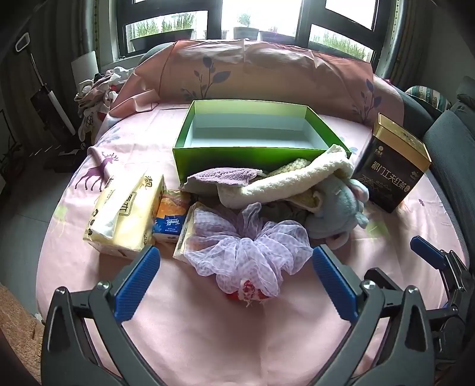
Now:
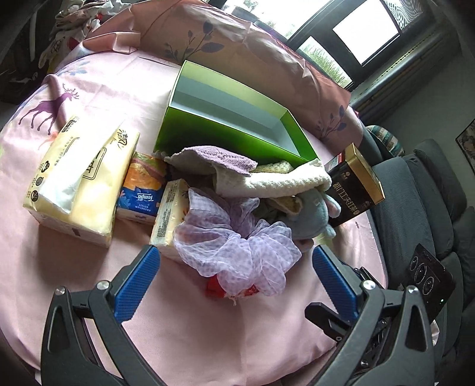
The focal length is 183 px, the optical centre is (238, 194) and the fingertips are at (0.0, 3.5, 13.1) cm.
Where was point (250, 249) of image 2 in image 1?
[235, 249]
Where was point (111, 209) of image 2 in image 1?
[142, 233]
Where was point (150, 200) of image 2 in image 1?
[177, 224]
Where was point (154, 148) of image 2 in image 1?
[180, 183]
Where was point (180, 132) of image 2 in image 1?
[201, 163]
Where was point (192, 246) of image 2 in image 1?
[195, 252]
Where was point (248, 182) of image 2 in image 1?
[244, 190]
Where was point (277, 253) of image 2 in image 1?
[271, 252]
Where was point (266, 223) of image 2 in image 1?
[271, 224]
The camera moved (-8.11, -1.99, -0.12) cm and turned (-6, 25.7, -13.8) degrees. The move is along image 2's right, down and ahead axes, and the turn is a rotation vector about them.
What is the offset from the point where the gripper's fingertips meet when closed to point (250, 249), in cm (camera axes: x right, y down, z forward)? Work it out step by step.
Match in image 1: (235, 249)
Lens distortion: small
Corrected for the turn = (235, 249) rotated by (6, -25.7, 13.8) degrees = (135, 221)
Disparity in x = 135 - 250 = -115 px
Pixels from centre = 135 - 238 = -103 px
Depth = (focal length * move right - pixels from centre * move ahead) / disparity = (183 * (-8.11) - (-103) * (-0.12)) / (-115) = (-1484.13 - 12.36) / (-115) = -1496.49 / (-115) = 13.0 cm
Right of the camera = (x - centre x) * depth / focal length = (250 - 238) * 13.0 / 183 = 0.9 cm
Down from the camera = (y - centre y) * depth / focal length = (249 - 194) * 13.0 / 183 = 3.9 cm
From the fingertips = (right, down, depth) - fingertips = (0.9, 3.9, 13.0) - (0.0, 3.5, 13.1) = (0.9, 0.4, -0.1) cm
Between the fingers? yes
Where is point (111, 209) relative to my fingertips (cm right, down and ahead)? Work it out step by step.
Match in image 1: (142, 233)
Lens distortion: large, but it has little effect on this depth
Corrected for the turn = (142, 233) rotated by (6, -25.7, 13.8) degrees = (-14, 179)
Disparity in x = -14 - 111 = -125 px
Pixels from centre = -14 - 238 = -252 px
Depth = (focal length * move right - pixels from centre * move ahead) / disparity = (183 * (-8.11) - (-252) * (-0.12)) / (-125) = (-1484.13 - 30.24) / (-125) = -1514.37 / (-125) = 12.1 cm
Right of the camera: about -10.2 cm
Down from the camera: about 1.2 cm
From the fingertips = (right, down, depth) - fingertips = (-10.2, 1.2, 12.1) - (0.0, 3.5, 13.1) = (-10.2, -2.3, -1.0) cm
Between the fingers? no
